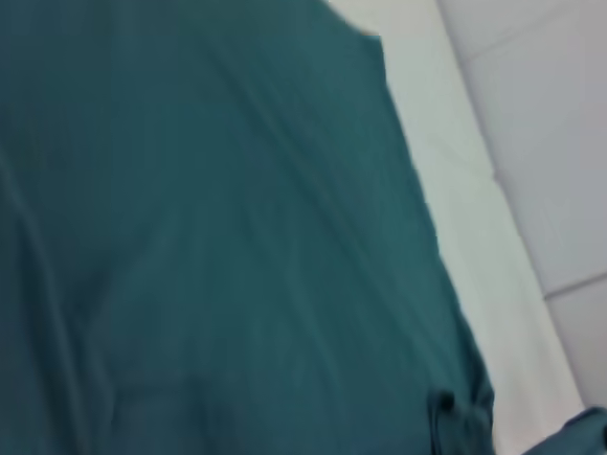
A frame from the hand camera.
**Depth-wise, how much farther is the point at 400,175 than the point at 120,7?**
0.245 m.

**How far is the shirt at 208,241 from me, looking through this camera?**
0.365 m.

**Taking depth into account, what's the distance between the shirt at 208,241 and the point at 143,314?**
0.072 m.

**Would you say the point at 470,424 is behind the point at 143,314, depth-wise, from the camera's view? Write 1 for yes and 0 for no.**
1

